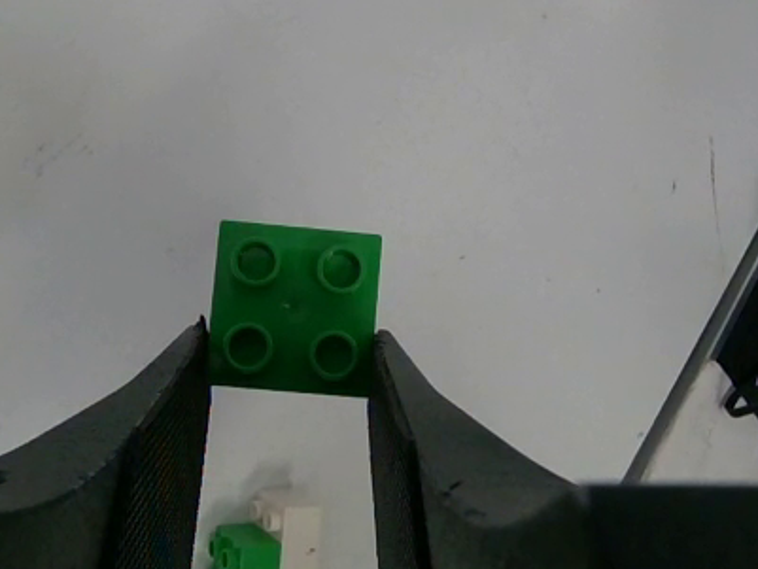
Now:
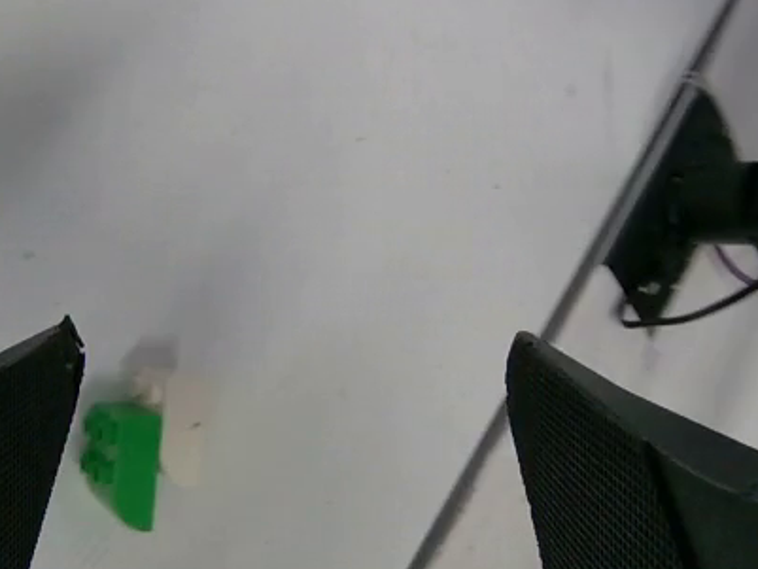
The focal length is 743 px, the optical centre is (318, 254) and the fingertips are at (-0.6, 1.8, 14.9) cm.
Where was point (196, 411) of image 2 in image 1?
[311, 537]
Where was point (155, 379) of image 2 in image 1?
[273, 505]
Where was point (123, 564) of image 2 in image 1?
out of view
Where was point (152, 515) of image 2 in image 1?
out of view
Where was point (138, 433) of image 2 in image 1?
[259, 559]
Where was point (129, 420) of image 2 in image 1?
[250, 547]
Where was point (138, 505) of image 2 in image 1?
out of view
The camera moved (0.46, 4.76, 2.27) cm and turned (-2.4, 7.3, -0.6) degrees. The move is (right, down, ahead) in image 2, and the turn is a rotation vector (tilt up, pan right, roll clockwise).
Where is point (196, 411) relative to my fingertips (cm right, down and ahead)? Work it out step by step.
In image 1: (311, 537)
Lens distortion: small
With the camera's turn undone = (311, 537) rotated by (2.4, -7.3, 0.6) degrees = (214, 504)
Shift in y = 504 - 411 = 93 px
Pixels from centre = 504 - 254 = 250 px
Depth = (focal length × move down - pixels from centre × move ahead) / shift = (743 × 4.76 - 250 × 2.27) / 93 = (3536.68 - 567.5) / 93 = 2969.18 / 93 = 31.9 cm
Right of the camera = (x - centre x) × depth / focal length = (196 - 318) × 31.9 / 743 = -5.2 cm
Down from the camera = (y - centre y) × depth / focal length = (411 - 254) × 31.9 / 743 = 6.7 cm
Offset = (right, down, depth) - fingertips = (-5.2, 6.7, 31.9) - (-0.6, 1.8, 14.9) = (-4.6, 4.9, 17.0) cm
Between the fingers? no
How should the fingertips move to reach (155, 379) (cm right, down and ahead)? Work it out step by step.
In image 1: (273, 505)
Lens distortion: small
With the camera's turn undone = (273, 505) rotated by (2.4, -7.3, 0.6) degrees = (175, 474)
Shift in y = 474 - 379 = 95 px
Pixels from centre = 474 - 254 = 220 px
Depth = (focal length × move down - pixels from centre × move ahead) / shift = (743 × 4.76 - 220 × 2.27) / 95 = (3536.68 - 499.4) / 95 = 3037.28 / 95 = 32.0 cm
Right of the camera = (x - centre x) × depth / focal length = (155 - 318) × 32.0 / 743 = -7.0 cm
Down from the camera = (y - centre y) × depth / focal length = (379 - 254) × 32.0 / 743 = 5.4 cm
Offset = (right, down, depth) - fingertips = (-7.0, 5.4, 32.0) - (-0.6, 1.8, 14.9) = (-6.4, 3.6, 17.1) cm
Between the fingers? no
